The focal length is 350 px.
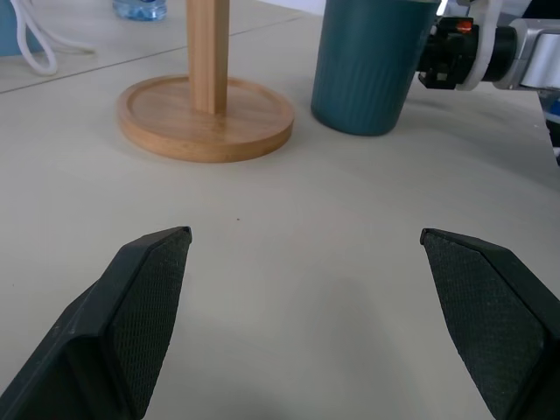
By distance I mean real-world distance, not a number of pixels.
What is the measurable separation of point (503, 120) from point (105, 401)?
433 mm

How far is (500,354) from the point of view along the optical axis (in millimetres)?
68

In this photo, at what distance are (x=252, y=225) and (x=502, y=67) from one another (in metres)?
0.297

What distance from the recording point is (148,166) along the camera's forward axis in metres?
0.221

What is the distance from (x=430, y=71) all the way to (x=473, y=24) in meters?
0.051

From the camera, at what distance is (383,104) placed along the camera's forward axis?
0.279 m

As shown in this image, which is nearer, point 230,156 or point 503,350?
point 503,350

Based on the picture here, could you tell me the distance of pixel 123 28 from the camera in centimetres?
45.4

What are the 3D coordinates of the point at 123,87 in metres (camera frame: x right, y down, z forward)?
(-0.140, -0.112, 0.309)

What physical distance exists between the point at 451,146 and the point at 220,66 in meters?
0.204

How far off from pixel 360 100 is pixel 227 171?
0.128 metres

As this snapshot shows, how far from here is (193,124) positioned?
0.245 metres

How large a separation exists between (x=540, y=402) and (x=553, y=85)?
1.184 ft

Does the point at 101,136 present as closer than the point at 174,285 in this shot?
No

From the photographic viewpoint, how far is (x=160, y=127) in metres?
0.237

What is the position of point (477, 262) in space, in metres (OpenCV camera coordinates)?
(0.045, 0.012, 0.077)

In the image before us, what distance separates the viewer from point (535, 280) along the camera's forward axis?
6.9cm

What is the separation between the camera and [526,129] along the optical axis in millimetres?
358

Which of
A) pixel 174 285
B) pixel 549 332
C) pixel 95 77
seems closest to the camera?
pixel 549 332

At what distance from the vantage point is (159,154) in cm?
23.4

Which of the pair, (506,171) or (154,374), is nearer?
(154,374)

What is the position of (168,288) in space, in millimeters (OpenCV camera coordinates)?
(-27, 19, 84)

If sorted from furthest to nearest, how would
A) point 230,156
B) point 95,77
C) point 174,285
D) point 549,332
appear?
point 95,77 → point 230,156 → point 174,285 → point 549,332
